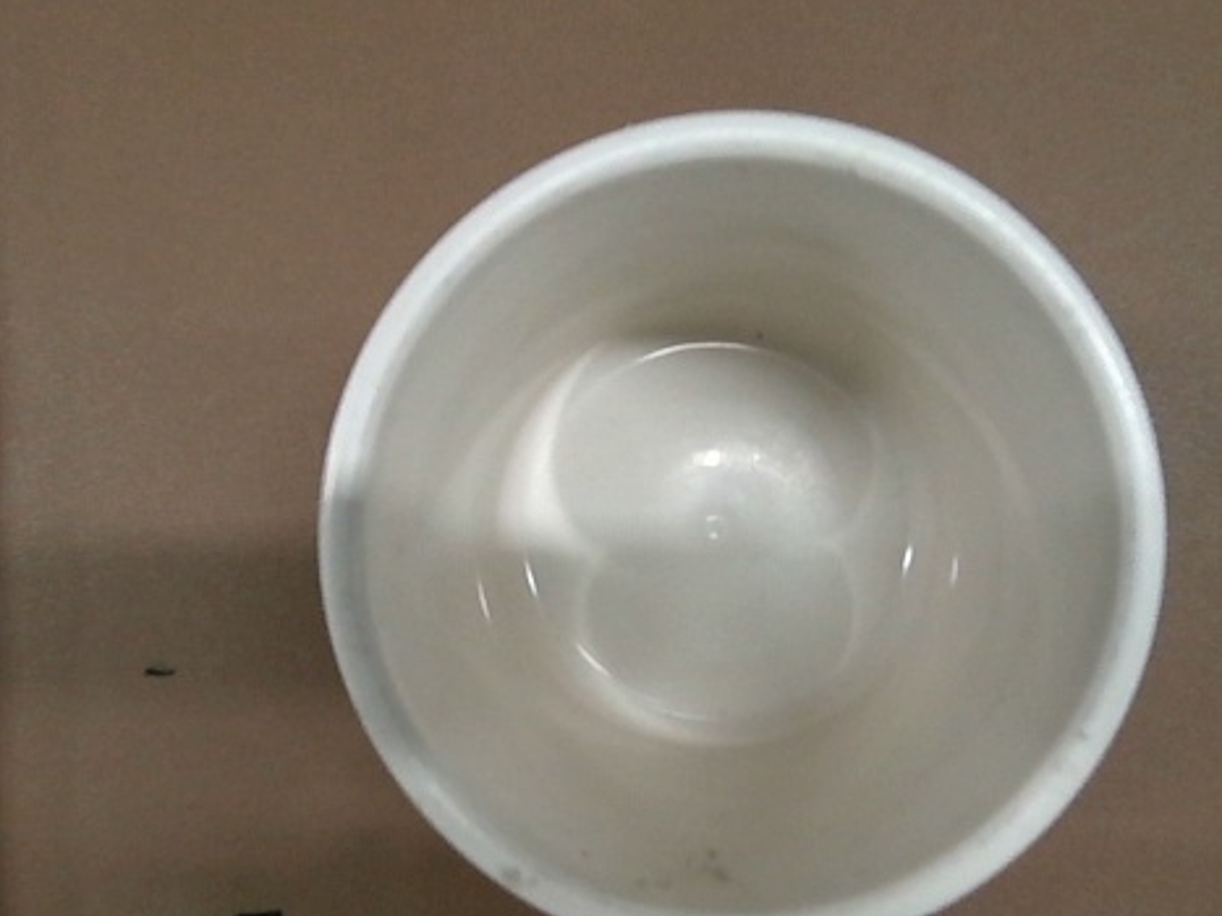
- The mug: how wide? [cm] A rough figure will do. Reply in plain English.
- That'd be about 10 cm.
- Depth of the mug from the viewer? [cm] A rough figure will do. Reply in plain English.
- Close to 20 cm.
